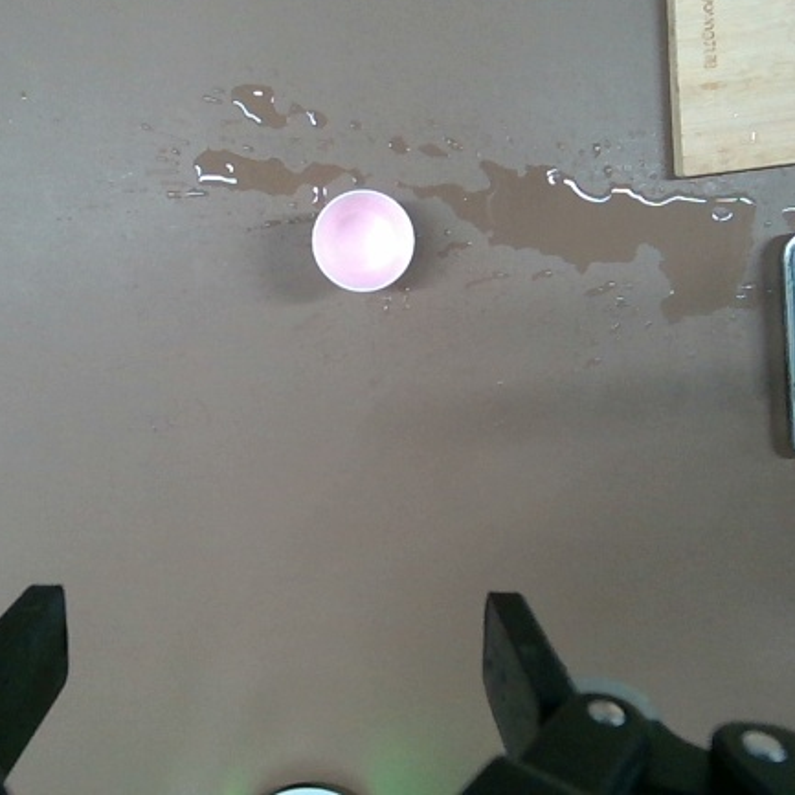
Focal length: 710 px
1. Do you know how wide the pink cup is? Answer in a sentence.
It measures about 7.8 cm.
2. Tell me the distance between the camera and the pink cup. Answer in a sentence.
It's about 57.2 cm away.
